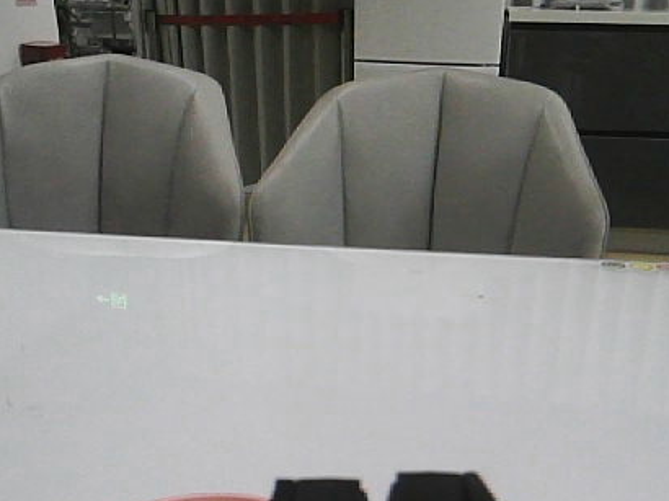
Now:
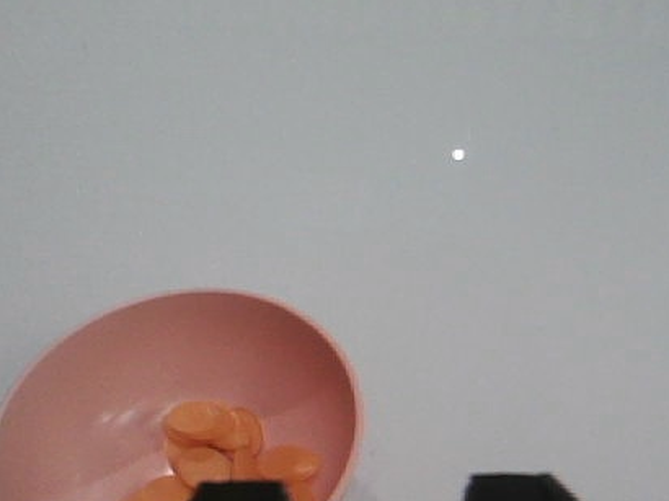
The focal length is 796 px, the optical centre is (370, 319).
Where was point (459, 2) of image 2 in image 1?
[482, 298]
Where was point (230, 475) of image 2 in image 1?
out of view
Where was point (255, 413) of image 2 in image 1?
out of view
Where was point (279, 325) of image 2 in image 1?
out of view
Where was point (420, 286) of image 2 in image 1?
out of view
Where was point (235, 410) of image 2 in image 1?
out of view
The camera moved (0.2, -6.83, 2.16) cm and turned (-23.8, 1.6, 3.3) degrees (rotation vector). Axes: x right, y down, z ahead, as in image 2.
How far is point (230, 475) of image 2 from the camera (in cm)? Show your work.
Match in image 1: out of view, so can't triangulate
Estimated depth ≈ 34.9 cm
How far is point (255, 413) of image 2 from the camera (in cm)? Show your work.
Match in image 1: out of view, so can't triangulate
Estimated depth ≈ 37.7 cm
